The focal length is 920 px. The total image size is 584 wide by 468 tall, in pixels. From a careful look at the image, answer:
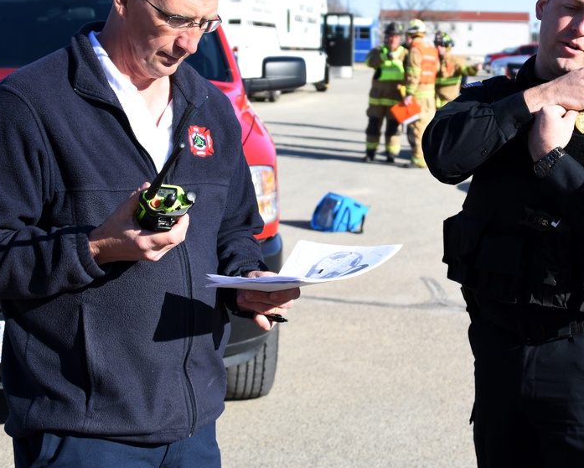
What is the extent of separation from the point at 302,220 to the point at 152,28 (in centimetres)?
748

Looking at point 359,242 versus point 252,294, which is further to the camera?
point 359,242

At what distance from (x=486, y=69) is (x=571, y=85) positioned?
40335 millimetres

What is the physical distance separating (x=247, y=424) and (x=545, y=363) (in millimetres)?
2380

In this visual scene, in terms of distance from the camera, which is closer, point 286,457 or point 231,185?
point 231,185

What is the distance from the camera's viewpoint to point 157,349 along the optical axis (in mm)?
2078

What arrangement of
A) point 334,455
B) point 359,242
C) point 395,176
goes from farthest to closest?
point 395,176, point 359,242, point 334,455

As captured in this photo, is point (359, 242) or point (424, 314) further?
point (359, 242)

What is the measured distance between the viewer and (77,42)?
213 cm

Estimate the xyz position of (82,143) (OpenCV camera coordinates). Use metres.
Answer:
(-0.46, -0.20, 2.01)

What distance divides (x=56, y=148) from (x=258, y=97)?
987 inches

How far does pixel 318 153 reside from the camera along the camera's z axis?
15139mm

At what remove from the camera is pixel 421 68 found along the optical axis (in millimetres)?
12621

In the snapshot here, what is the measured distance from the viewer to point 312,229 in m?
9.07

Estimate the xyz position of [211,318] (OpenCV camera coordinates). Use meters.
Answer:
(-0.19, 0.20, 2.20)

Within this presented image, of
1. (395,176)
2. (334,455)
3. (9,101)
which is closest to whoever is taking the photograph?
(9,101)

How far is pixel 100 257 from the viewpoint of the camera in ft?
6.32

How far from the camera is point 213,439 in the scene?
2.28 m

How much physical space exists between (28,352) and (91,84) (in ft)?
1.98

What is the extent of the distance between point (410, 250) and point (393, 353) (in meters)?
2.81

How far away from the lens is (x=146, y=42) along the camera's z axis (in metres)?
2.08

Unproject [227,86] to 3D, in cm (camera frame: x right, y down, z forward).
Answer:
(-37, -84, 525)

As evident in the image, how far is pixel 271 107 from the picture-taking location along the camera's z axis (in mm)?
24470
